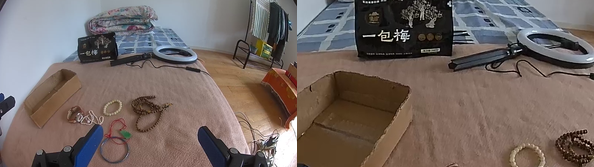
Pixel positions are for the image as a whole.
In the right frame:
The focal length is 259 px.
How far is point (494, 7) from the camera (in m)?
1.071
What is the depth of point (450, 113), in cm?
45.3
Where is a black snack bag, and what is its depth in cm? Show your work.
Location: (404, 26)
Endpoints: (355, 28), (452, 24)
Apparent size = √((452 - 355)² + (28 - 24)²) = 97 px
Real size ≈ 23.5 cm
Distance = focal length × real size / apparent size = 259 × 23.5 / 97 = 62.7 cm
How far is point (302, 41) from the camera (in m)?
0.796
